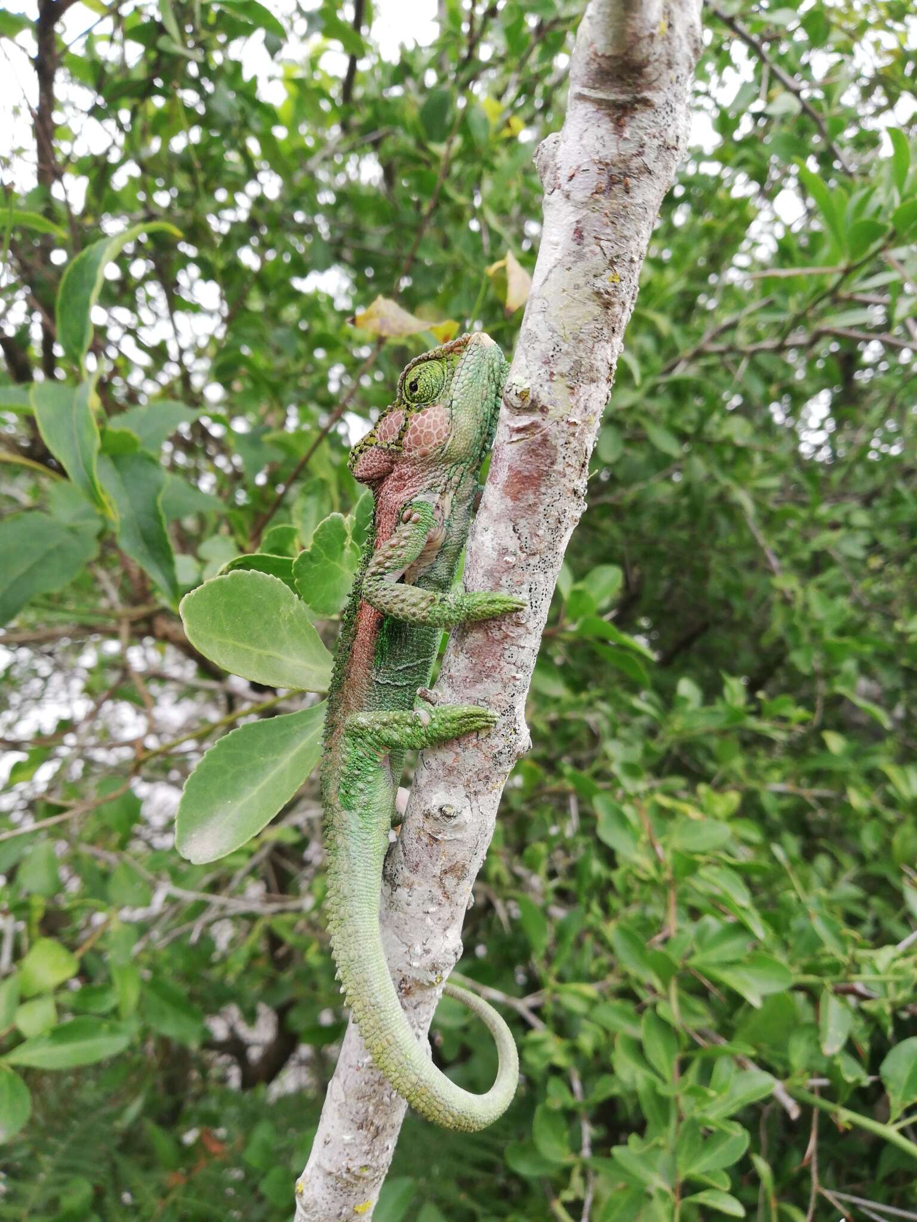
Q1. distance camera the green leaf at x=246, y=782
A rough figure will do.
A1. 14 centimetres.

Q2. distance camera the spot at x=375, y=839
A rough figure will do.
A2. 16 centimetres.

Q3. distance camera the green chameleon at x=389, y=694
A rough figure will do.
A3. 17 centimetres.

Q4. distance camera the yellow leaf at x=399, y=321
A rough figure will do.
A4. 17 centimetres.

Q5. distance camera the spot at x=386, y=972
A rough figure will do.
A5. 14 centimetres.

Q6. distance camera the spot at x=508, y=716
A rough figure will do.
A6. 13 centimetres.

